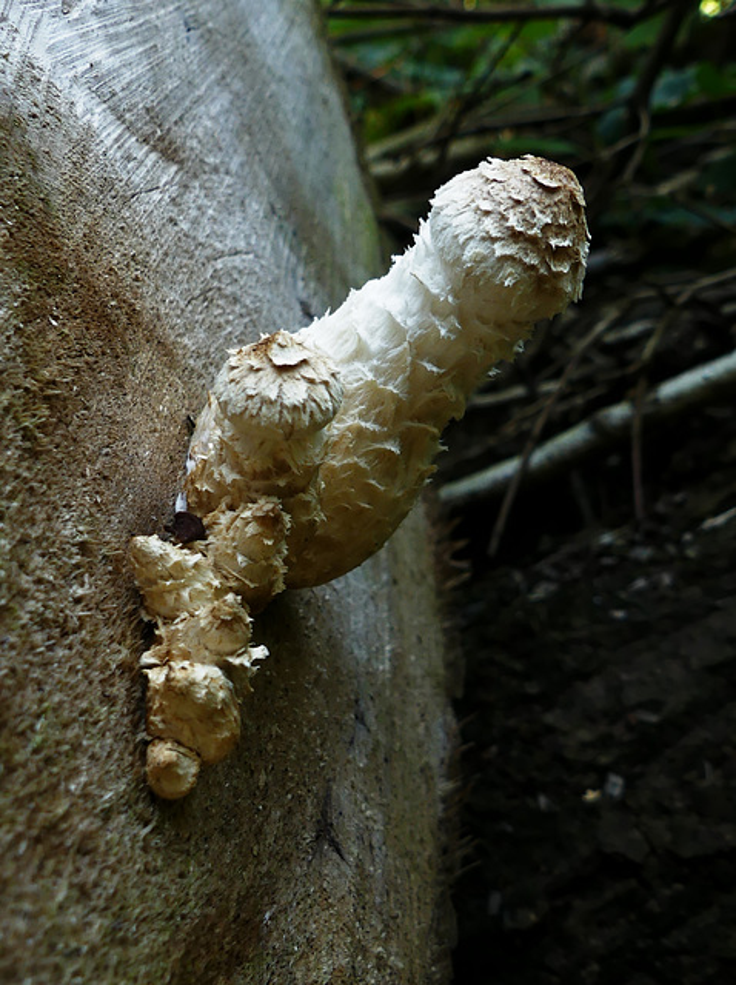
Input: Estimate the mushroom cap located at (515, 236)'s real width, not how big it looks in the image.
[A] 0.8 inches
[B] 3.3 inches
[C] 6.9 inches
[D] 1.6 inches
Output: D
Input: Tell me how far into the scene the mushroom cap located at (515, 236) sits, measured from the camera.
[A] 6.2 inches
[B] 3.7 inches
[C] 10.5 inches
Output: C
